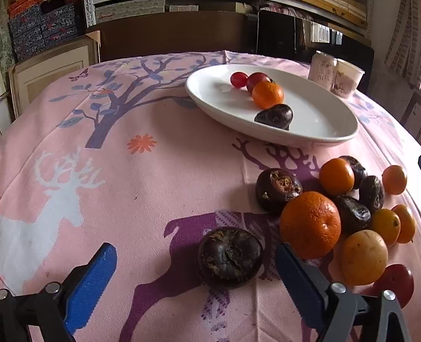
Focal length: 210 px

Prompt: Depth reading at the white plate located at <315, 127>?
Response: 10.2 inches

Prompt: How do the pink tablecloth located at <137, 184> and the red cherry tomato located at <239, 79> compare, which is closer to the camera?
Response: The pink tablecloth

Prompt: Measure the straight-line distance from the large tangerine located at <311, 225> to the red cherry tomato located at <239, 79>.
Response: 10.7 inches

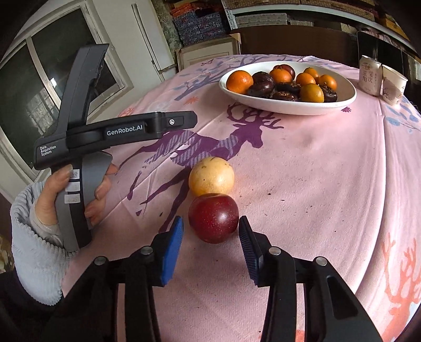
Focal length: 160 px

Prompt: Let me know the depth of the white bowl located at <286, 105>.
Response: 6.5 inches

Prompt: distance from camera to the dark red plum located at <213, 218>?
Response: 4.2 inches

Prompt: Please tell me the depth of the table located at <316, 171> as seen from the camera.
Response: 5.4 inches

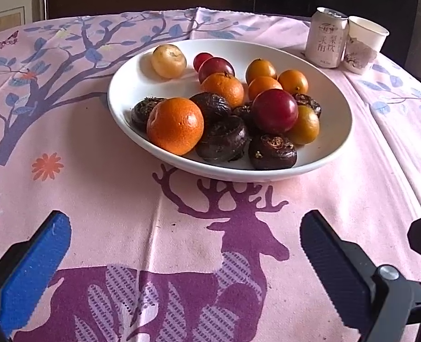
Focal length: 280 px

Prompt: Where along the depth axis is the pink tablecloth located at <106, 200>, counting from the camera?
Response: 8.2 inches

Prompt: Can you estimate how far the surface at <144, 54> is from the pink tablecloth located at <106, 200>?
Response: 7.8 inches

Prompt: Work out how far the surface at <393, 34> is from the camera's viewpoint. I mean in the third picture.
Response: 44.3 inches

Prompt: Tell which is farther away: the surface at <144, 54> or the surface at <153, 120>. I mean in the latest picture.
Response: The surface at <144, 54>

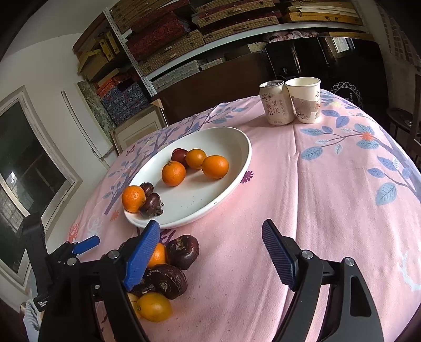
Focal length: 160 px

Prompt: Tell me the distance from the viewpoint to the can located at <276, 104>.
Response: 10.9 inches

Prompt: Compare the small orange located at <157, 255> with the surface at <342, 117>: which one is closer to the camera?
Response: The small orange located at <157, 255>

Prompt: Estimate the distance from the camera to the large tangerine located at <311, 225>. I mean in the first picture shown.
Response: 4.4 inches

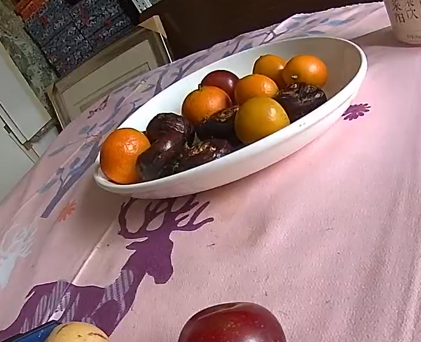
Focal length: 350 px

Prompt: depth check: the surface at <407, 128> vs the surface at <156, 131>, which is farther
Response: The surface at <156, 131>

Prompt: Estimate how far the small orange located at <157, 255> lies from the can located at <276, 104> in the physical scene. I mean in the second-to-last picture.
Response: 12.8 inches

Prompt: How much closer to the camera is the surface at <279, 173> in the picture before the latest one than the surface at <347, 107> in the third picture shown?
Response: 2.1 inches

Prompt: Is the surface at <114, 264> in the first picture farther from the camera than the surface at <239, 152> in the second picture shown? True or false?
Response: False

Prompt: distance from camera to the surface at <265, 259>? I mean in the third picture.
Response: 7.4 inches

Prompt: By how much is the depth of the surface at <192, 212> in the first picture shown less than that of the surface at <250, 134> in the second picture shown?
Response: 1.5 inches

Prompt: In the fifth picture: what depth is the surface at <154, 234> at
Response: 9.6 inches

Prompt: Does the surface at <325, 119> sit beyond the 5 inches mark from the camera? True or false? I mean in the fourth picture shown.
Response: True

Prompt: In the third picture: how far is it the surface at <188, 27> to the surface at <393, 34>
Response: 50.9 inches

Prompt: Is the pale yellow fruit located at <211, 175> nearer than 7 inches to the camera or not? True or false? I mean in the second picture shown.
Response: True

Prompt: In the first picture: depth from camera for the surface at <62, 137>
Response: 8.6 inches

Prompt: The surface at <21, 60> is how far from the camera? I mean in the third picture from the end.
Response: 14.1 inches

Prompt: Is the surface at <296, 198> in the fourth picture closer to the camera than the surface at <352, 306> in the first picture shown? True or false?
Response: False

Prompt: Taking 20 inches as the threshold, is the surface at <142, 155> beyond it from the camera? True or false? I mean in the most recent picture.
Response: False

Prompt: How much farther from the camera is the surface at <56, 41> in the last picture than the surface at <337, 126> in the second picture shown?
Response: 52.8 inches

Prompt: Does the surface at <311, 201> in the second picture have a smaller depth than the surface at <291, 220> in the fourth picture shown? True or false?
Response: True

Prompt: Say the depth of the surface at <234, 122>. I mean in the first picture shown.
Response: 7.8 inches

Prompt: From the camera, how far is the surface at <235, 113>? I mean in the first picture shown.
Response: 10.3 inches

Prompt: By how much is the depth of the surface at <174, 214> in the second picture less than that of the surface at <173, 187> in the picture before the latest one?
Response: 5.5 inches

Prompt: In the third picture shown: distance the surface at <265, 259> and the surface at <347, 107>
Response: 7.3 inches

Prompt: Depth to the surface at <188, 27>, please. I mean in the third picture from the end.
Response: 18.1 inches

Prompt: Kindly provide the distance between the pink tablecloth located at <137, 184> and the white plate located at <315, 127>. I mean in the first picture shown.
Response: 9.4 inches

